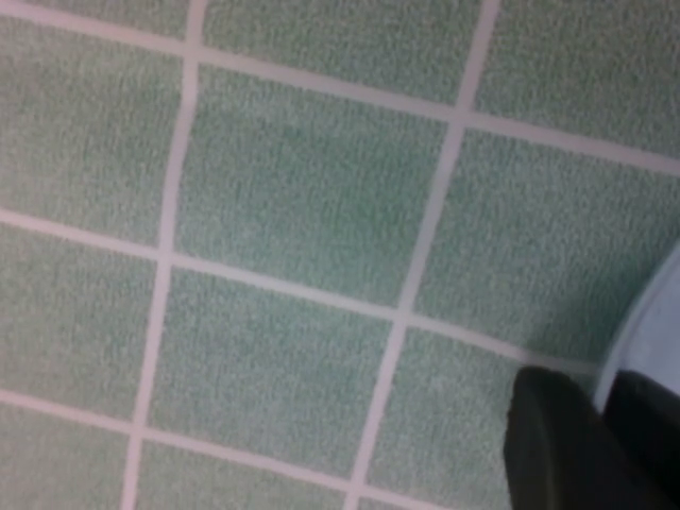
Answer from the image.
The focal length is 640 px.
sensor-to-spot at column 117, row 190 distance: 11.6 centimetres
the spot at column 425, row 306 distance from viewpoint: 11.3 centimetres
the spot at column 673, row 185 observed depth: 10.0 centimetres
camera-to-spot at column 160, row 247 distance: 11.6 centimetres
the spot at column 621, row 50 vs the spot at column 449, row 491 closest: The spot at column 621, row 50
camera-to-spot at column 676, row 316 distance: 10.8 centimetres
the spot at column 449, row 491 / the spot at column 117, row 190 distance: 8.3 centimetres
